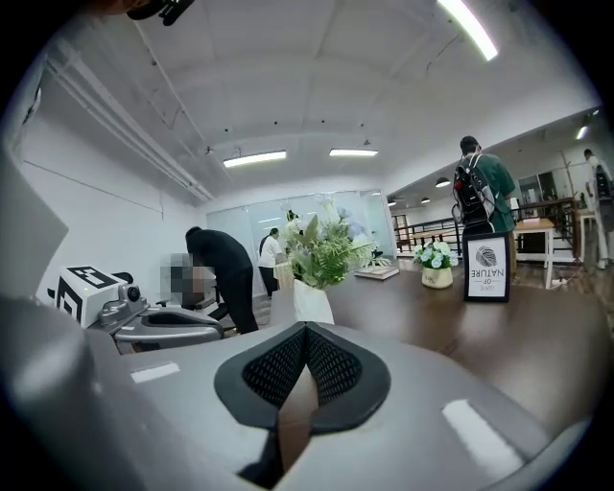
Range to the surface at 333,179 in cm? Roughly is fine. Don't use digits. three hundred ninety-eight centimetres
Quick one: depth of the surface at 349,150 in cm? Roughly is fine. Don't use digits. two hundred sixty-eight centimetres
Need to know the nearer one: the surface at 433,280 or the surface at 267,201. the surface at 433,280
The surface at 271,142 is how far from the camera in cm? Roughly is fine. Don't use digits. two hundred eighty-four centimetres
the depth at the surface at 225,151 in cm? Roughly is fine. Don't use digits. two hundred sixty-five centimetres
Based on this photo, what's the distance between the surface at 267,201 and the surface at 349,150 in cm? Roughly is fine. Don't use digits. two hundred thirty-two centimetres
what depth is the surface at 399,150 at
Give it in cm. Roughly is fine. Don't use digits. three hundred eighteen centimetres
